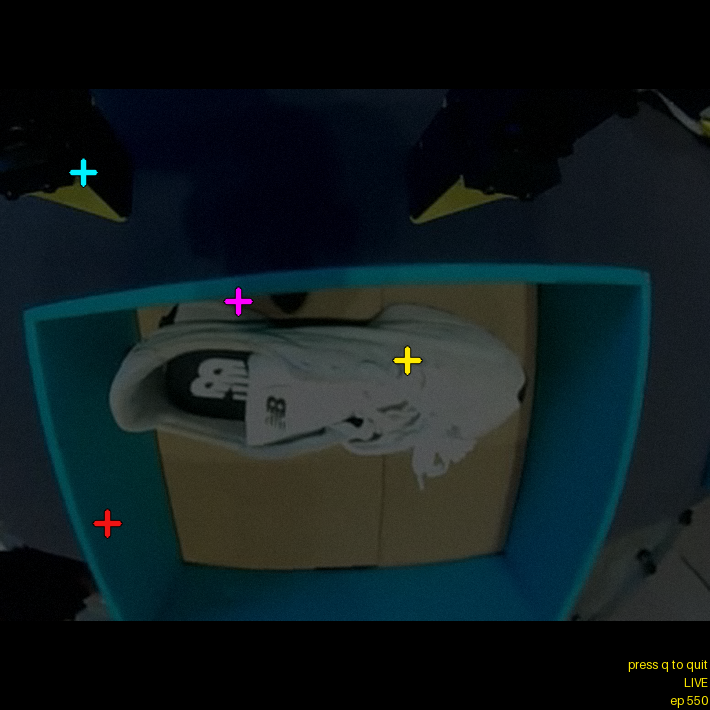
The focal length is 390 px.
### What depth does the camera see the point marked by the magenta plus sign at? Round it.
12in

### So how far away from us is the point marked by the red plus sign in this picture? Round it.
9in

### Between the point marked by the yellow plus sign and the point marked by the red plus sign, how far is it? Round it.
10in

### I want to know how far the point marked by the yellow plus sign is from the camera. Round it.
9in

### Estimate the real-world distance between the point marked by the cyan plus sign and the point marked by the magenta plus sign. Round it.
9in

